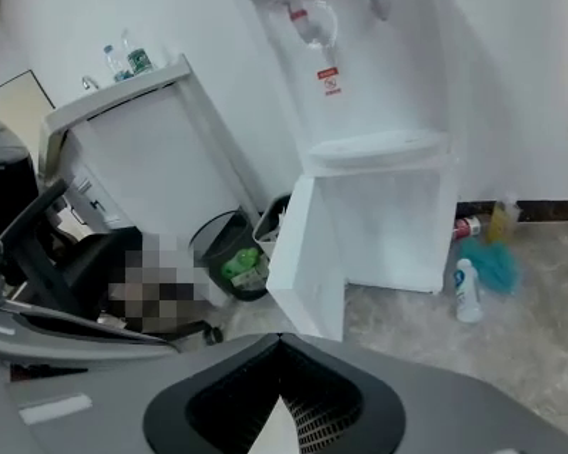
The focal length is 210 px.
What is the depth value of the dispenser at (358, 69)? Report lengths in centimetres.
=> 27.3 centimetres
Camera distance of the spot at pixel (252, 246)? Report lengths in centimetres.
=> 71.3 centimetres
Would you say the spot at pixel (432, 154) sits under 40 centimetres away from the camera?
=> yes
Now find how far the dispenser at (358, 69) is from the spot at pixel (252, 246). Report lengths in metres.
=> 0.579 metres
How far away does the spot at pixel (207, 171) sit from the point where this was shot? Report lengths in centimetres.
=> 74.8 centimetres
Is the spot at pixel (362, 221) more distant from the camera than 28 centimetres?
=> yes
